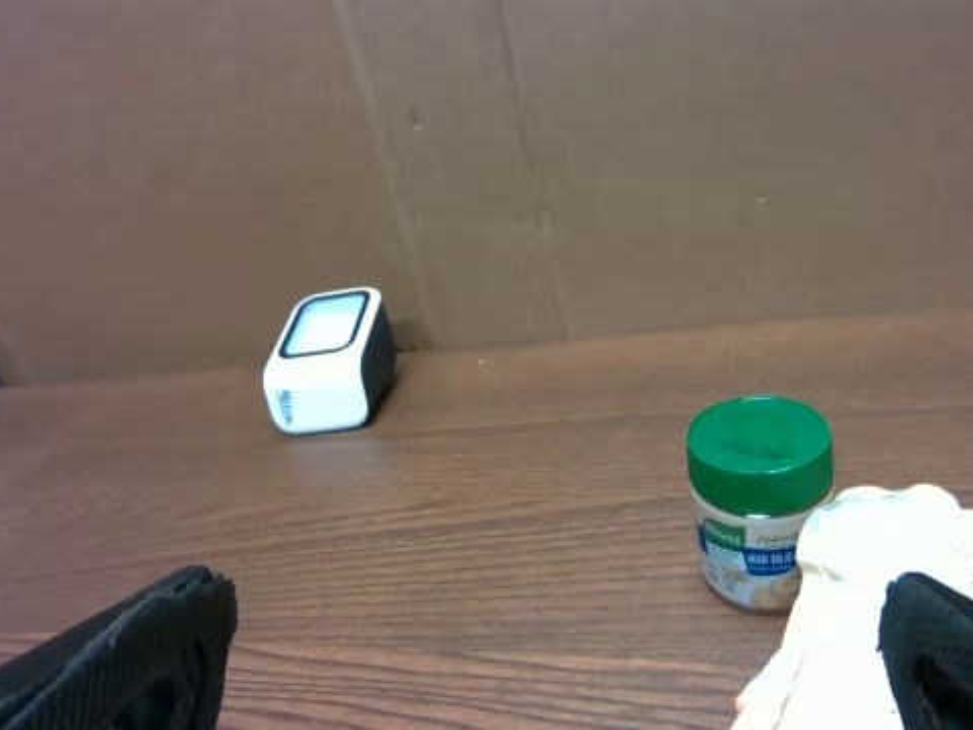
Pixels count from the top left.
Input: Does the green lid measure less than 0.1 metres from side to side? True or false?
Output: true
Input: Tell me how far into the scene the green lid sits, measured from the camera. Give it in m.
Output: Approximately 0.303 metres.
